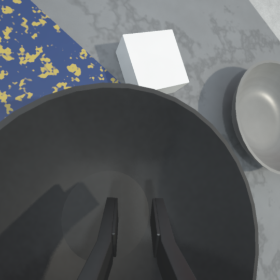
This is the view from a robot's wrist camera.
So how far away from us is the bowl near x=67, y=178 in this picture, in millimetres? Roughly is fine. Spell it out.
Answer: One hundred forty-seven millimetres.
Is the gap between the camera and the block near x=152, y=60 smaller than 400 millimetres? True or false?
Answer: True.
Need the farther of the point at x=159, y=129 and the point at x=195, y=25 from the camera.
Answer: The point at x=195, y=25.
